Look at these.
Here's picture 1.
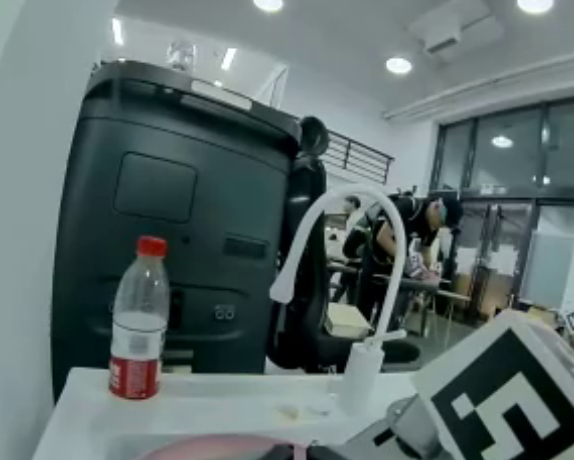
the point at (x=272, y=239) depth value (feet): 2.5
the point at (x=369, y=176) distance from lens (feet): 21.2
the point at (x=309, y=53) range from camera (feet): 17.9
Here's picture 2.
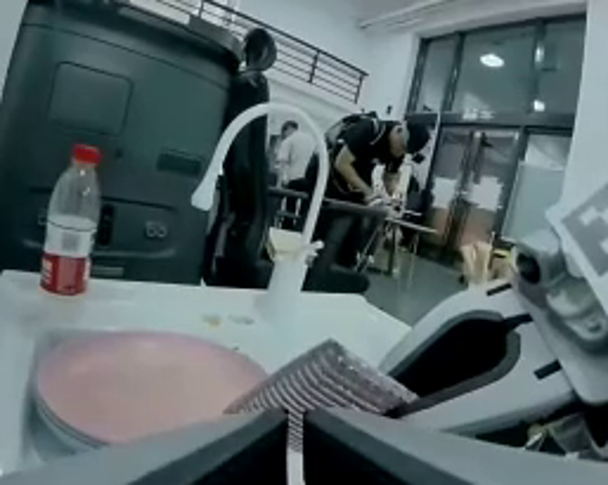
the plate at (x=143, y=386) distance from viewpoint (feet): 1.2
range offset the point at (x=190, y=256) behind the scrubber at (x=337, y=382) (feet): 2.3
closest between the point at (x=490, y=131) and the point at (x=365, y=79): point at (x=490, y=131)
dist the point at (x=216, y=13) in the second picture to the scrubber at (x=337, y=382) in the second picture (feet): 20.5
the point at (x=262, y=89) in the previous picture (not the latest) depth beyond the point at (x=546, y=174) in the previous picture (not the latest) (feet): 5.8
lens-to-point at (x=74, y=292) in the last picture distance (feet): 1.4
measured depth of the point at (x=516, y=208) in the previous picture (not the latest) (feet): 14.0
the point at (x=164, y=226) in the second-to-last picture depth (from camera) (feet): 2.0
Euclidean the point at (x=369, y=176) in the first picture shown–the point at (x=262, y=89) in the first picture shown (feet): 9.0
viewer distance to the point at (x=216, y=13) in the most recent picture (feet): 16.3
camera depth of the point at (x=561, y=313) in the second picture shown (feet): 0.5
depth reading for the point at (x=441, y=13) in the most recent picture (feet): 16.4
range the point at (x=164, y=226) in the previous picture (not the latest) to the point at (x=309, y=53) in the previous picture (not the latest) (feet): 19.3
